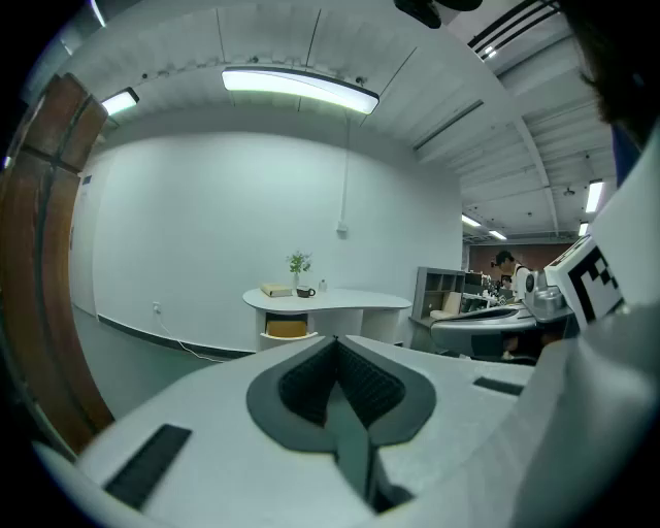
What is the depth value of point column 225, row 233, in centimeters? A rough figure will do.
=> about 116 centimeters
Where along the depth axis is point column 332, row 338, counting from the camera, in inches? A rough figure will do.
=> about 4 inches
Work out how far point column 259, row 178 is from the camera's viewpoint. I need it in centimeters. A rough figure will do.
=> about 121 centimeters
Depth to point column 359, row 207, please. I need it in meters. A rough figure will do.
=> about 1.49 meters
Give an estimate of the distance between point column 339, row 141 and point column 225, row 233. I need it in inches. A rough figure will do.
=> about 57 inches
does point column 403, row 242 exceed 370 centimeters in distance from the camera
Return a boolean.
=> false
